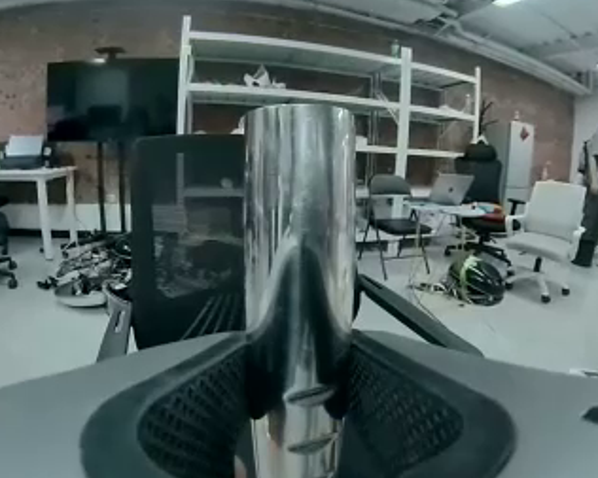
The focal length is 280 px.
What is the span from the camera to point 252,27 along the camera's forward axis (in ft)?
8.730

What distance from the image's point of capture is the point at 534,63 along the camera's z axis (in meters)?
3.363

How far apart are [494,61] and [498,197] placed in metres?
2.612

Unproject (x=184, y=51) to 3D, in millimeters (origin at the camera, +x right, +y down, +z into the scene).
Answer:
(-958, -1529, 1969)

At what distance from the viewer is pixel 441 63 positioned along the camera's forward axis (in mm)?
3319

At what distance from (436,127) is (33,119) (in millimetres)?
4988

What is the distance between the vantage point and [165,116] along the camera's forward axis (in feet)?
7.655

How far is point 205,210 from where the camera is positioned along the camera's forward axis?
23.32 inches

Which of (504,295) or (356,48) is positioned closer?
(504,295)

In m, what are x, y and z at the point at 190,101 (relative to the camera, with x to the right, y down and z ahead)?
(-1.074, -1.333, 2.496)

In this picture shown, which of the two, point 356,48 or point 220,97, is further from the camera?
point 356,48

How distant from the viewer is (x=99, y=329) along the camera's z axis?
146.8cm

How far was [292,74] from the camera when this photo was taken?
113.57 inches

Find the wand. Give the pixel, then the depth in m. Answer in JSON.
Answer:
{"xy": [298, 339], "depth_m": 0.098}

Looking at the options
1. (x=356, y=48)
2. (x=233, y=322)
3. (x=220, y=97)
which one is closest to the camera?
(x=233, y=322)

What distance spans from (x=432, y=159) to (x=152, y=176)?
3817 millimetres

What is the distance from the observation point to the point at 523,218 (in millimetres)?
2293

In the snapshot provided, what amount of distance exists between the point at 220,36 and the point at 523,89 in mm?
5017
